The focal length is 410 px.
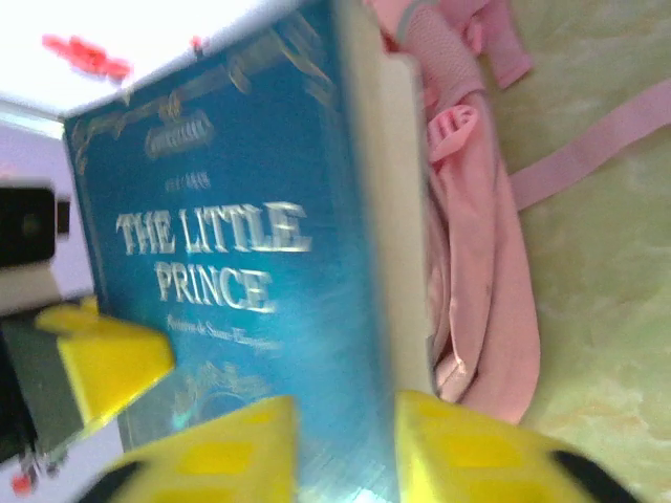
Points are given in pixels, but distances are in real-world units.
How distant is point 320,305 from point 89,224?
0.123 m

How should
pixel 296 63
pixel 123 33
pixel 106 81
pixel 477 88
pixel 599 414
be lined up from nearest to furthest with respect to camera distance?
pixel 296 63 → pixel 599 414 → pixel 477 88 → pixel 123 33 → pixel 106 81

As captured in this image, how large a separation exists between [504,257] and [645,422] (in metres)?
0.109

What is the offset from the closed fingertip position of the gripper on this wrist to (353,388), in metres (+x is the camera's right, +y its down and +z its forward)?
(0.002, -0.001, 0.014)

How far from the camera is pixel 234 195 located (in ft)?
0.393

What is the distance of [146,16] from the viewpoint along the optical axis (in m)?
0.519

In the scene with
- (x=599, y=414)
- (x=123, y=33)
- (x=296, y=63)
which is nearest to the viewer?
(x=296, y=63)

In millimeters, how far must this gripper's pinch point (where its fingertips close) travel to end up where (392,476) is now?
26

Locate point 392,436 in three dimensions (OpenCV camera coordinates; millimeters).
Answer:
(14, 46, 102)

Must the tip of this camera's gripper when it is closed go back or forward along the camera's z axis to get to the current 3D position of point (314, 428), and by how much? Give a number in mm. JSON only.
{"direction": "forward", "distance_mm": 24}

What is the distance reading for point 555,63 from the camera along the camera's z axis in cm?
27.3

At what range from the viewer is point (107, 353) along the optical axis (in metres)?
0.153

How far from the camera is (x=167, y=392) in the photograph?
168 mm

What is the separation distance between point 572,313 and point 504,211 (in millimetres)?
74

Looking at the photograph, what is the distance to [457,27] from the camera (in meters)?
0.310

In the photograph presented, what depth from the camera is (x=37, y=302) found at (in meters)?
0.197

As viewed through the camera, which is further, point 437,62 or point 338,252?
point 437,62

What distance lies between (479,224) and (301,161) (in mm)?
159

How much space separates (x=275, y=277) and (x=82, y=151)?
10.6 cm

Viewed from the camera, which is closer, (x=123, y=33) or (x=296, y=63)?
(x=296, y=63)

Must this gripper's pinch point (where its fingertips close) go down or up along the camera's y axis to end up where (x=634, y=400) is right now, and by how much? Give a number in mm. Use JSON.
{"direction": "down", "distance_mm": 42}

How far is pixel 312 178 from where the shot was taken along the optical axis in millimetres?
101

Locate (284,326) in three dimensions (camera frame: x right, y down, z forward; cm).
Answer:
(-1.6, 2.2, 11.9)

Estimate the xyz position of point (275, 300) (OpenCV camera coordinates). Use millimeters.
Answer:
(-18, 14, 119)

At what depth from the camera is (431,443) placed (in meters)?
0.067

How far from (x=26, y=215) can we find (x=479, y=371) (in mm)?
245
